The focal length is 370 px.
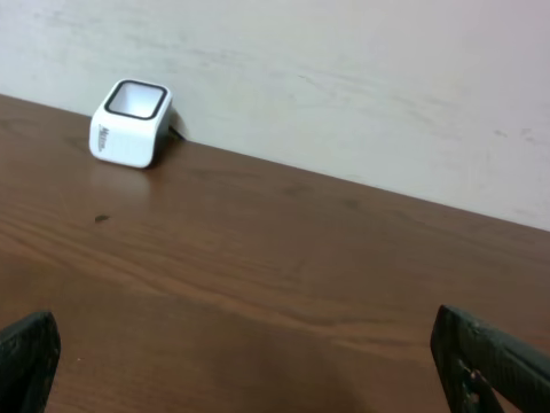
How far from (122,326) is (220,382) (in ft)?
0.288

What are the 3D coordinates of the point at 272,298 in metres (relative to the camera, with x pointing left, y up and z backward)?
(0.004, -0.086, -0.349)

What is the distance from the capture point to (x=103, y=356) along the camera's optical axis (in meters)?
0.254

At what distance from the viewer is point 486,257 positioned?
519 millimetres

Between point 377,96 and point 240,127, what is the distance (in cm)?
21.0

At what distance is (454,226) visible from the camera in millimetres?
575

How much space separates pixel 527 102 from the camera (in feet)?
1.774

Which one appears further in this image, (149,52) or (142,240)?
(149,52)

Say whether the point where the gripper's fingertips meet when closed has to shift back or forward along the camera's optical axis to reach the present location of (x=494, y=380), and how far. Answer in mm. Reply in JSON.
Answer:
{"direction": "back", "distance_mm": 17}

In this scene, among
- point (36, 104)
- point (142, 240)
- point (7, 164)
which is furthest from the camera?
point (36, 104)

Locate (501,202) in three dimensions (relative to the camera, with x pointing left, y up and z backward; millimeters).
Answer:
(-351, 6, -615)

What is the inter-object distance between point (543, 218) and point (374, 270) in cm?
36.9

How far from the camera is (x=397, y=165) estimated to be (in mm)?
600

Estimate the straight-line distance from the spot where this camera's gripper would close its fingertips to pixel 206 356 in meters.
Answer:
0.205

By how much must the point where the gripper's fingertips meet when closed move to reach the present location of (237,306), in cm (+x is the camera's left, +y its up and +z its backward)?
(2.4, -5.5, -23.5)

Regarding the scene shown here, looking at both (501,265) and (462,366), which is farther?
(501,265)

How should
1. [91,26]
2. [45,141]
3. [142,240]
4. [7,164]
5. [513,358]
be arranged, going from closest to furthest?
[513,358] < [142,240] < [7,164] < [45,141] < [91,26]

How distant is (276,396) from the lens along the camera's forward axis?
0.874 feet

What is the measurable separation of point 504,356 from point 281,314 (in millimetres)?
272

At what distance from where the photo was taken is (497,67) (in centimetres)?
52.2

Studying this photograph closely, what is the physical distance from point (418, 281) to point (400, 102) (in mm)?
263

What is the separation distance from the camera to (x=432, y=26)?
505mm

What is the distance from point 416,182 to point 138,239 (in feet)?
1.444

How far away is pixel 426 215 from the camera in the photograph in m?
0.587

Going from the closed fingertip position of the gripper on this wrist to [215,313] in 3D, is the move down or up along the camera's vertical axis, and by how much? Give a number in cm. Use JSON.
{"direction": "down", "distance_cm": 5.7}

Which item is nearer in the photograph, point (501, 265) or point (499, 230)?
point (501, 265)

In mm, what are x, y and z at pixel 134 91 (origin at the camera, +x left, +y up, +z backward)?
(201, 165, -512)
